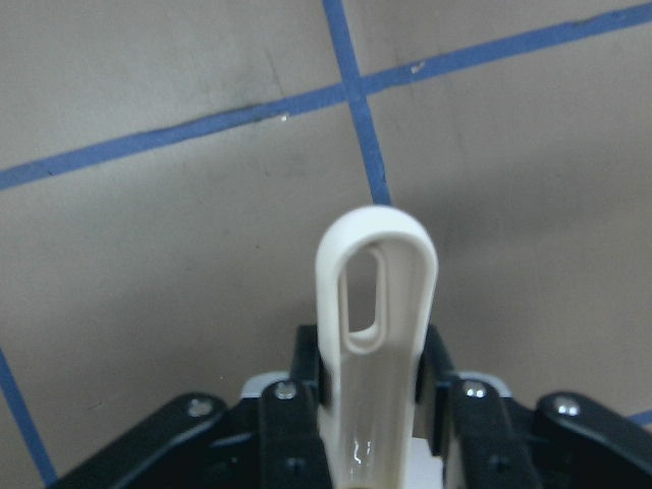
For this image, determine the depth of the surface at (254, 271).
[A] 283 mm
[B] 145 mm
A
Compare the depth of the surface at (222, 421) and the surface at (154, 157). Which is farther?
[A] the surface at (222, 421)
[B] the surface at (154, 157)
B
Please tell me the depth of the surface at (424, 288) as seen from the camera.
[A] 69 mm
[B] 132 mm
B
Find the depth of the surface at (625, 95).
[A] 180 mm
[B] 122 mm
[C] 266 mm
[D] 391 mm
C
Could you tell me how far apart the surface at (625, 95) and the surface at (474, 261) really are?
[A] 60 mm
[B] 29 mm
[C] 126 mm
C
